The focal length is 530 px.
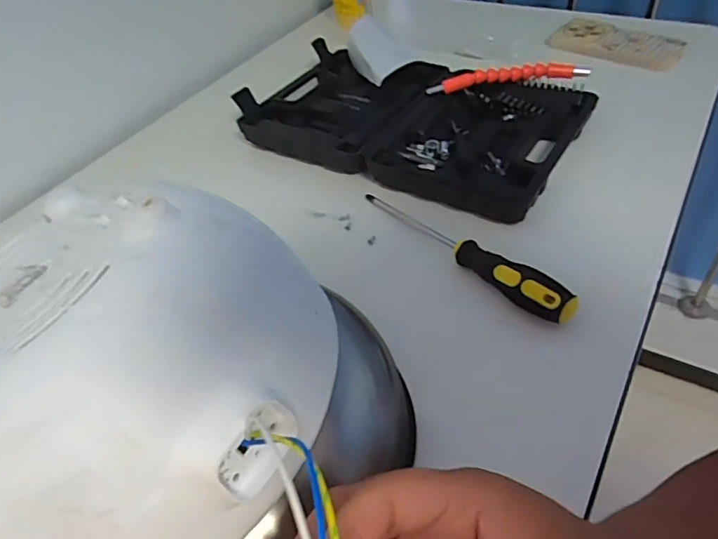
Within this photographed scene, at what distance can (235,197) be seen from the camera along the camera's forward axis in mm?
538

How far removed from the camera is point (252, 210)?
521mm

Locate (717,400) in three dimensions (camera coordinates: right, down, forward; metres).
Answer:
(0.812, 0.295, 1.172)

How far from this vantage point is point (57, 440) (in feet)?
0.65

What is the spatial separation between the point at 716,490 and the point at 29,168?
186.0 cm

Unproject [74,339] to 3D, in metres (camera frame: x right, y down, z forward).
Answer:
(-0.113, 0.028, 0.214)

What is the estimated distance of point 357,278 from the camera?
45.6cm

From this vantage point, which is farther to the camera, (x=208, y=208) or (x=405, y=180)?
(x=405, y=180)

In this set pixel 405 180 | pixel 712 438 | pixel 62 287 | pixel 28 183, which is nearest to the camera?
pixel 62 287

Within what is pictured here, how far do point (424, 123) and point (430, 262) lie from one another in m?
0.20

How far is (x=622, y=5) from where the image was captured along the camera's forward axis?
986 mm

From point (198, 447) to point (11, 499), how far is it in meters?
0.07

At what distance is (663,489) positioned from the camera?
11.24 inches

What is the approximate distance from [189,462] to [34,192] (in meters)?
1.78

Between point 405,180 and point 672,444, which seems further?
point 672,444

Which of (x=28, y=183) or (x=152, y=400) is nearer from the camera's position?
(x=152, y=400)

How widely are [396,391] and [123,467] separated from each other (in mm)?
170

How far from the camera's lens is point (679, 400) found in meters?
1.19

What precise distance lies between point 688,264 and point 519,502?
3.767 ft

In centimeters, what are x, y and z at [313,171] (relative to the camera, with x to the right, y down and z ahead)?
(-4.8, -10.6, 57.1)

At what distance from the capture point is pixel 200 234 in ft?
0.84

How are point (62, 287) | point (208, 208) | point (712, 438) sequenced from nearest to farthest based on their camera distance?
1. point (62, 287)
2. point (208, 208)
3. point (712, 438)

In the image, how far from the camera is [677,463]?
1.17 m
